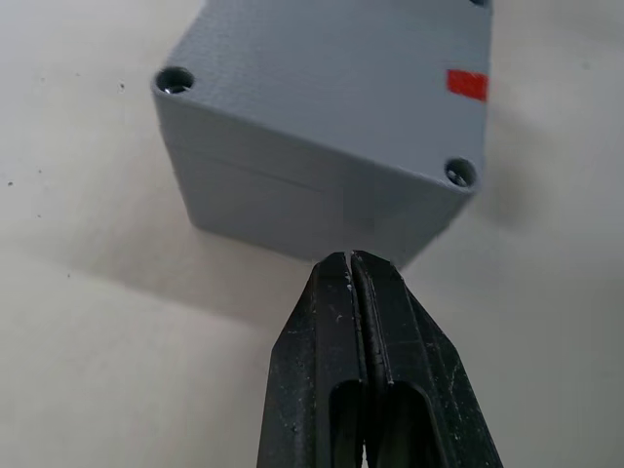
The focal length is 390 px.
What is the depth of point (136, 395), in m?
0.102
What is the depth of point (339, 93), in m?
0.085
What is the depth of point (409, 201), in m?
0.086
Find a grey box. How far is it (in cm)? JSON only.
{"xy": [319, 136], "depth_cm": 7.8}
